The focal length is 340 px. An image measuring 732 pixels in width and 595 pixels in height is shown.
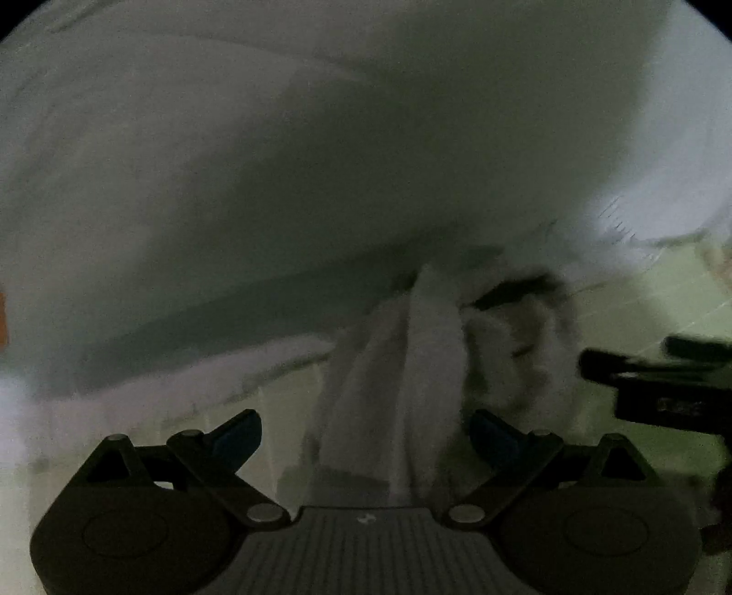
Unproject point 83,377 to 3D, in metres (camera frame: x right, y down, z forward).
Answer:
(-0.226, 0.045, 0.198)

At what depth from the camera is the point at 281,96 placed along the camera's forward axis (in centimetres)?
12.2

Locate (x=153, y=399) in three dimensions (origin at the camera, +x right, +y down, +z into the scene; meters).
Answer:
(-0.164, 0.060, 0.221)

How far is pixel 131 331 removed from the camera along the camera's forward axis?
0.624ft

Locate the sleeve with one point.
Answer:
(411, 375)

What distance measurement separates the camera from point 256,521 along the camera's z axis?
0.055m

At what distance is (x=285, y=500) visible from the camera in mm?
164

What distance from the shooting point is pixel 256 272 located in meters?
0.198

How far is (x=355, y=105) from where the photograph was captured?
0.447 feet

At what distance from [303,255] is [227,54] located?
4.94 inches

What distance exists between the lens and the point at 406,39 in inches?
4.46

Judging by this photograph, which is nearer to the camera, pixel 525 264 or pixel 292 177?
pixel 292 177

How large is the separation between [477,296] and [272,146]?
166 mm

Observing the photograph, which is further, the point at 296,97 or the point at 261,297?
the point at 261,297

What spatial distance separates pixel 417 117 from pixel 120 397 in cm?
28.6

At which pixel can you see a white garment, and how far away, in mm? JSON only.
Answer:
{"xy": [320, 160], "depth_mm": 155}

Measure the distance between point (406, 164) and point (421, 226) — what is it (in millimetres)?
50

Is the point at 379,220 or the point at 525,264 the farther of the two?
the point at 525,264

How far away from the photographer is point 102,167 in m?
0.108
